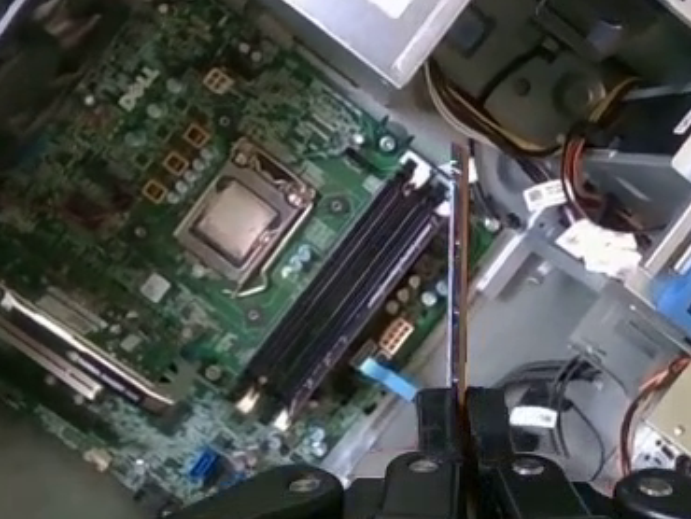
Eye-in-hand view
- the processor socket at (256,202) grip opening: 0.049 m.
